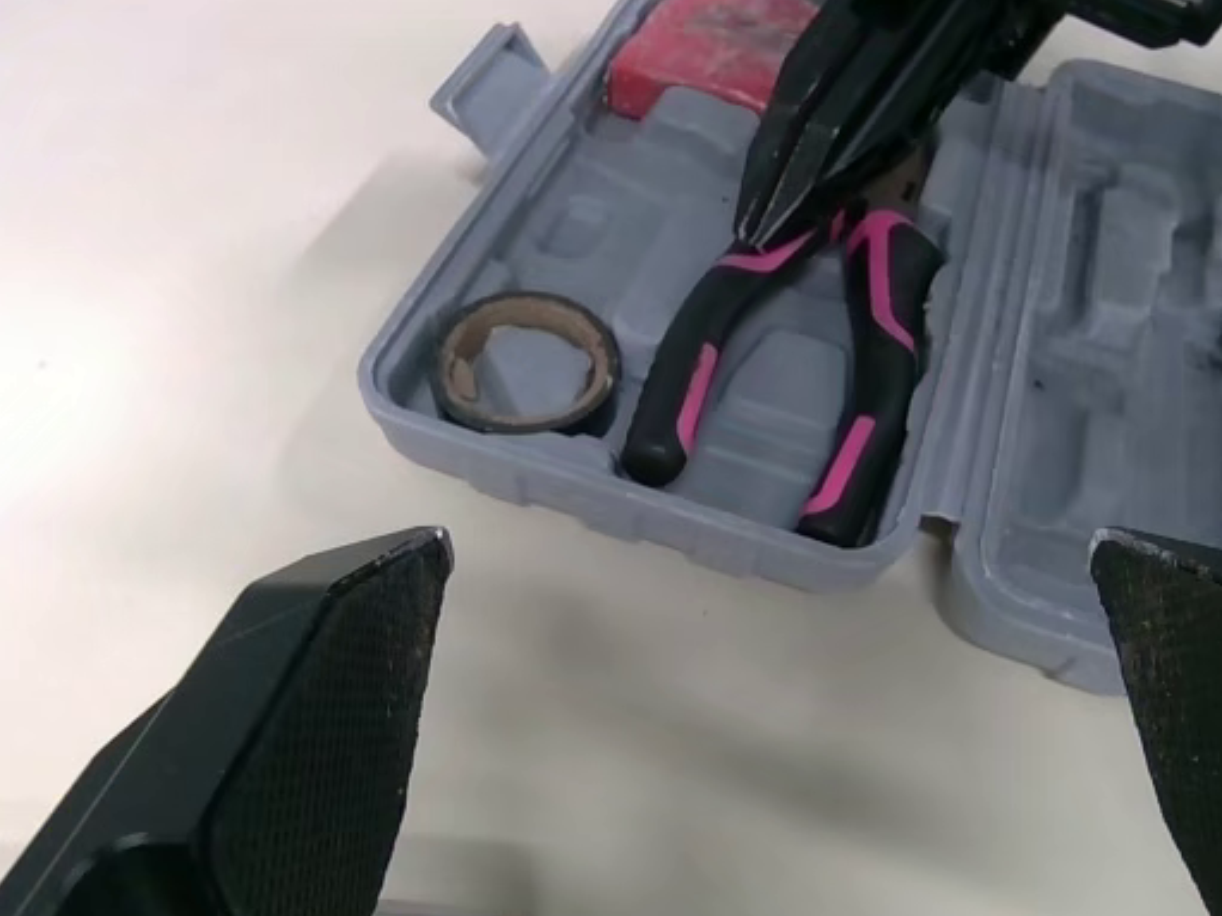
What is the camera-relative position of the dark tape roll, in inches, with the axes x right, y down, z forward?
(-1.2, -1.6, 8.6)
